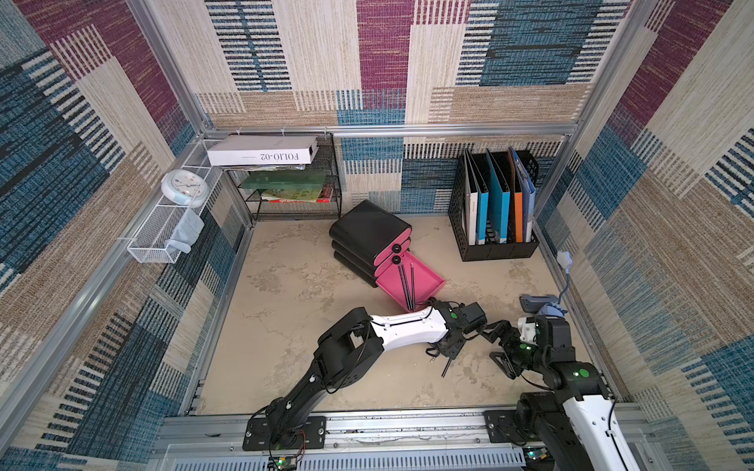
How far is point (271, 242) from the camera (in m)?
1.157
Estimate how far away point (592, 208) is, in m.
0.935
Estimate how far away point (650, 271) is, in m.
0.732
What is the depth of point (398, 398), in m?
0.806
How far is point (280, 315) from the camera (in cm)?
95.5
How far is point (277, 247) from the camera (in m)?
1.141
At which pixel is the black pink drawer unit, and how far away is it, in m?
(376, 251), 0.886 m
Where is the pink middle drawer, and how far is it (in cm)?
(386, 263), 94.8 cm
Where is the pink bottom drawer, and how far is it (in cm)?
(427, 281), 101.9 cm
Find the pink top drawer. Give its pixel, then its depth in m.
(396, 243), 0.929 m
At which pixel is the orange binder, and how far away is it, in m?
(515, 207), 0.916 m
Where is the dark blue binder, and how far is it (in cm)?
(526, 184), 90.0 cm
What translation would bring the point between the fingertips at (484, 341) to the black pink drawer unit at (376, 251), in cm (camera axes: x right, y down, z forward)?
-28.9, -23.8, 9.0
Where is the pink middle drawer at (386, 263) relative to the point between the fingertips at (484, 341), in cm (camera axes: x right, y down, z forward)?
-25.8, -20.0, 15.3
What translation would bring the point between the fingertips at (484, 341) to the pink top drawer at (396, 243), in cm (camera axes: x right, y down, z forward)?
-22.8, -26.4, 13.3
